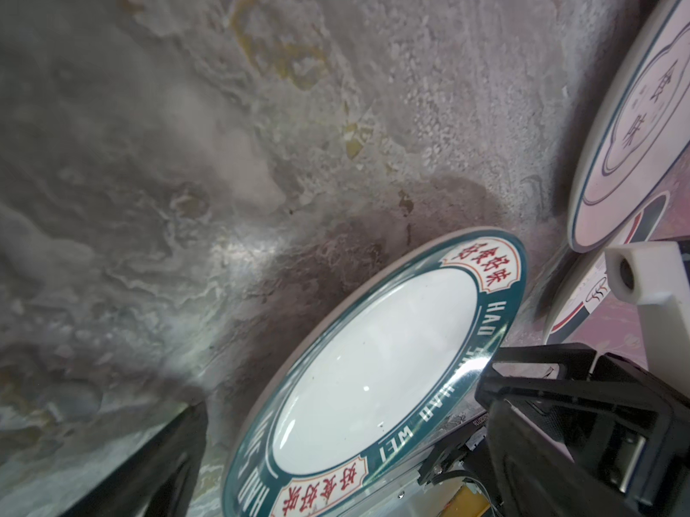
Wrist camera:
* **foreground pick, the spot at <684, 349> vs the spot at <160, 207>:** The spot at <160, 207>.
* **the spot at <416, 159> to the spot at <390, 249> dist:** 34 millimeters.
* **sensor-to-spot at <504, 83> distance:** 104 millimeters.
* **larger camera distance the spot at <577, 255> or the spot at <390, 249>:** The spot at <577, 255>.
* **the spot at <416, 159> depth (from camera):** 99 millimeters.
